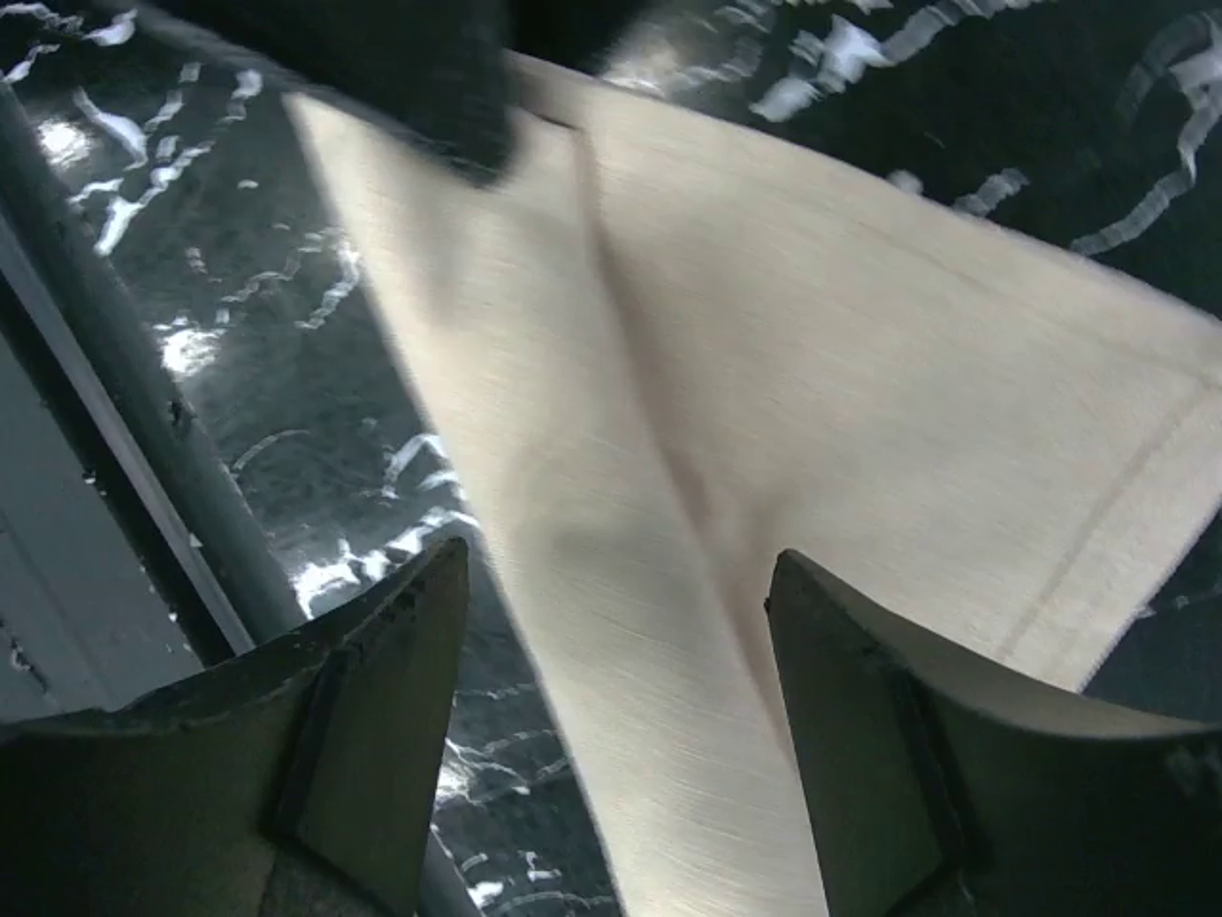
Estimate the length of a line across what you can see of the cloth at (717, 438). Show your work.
True span ≈ 15.4 cm
Edge pixels: (486, 536), (1111, 273)
Span in pixels = sqrt((1111 - 486)^2 + (536 - 273)^2) = 678 px
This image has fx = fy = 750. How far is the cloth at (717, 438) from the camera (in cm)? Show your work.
Depth = focal length * true span / span in pixels = 750 * 15.4 / 678 = 17.0 cm
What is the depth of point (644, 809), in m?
0.21
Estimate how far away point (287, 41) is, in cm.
12.5
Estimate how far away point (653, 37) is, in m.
0.17
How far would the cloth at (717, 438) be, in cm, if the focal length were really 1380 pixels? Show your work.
Depth = focal length * true span / span in pixels = 1380 * 15.4 / 678 = 31.3 cm
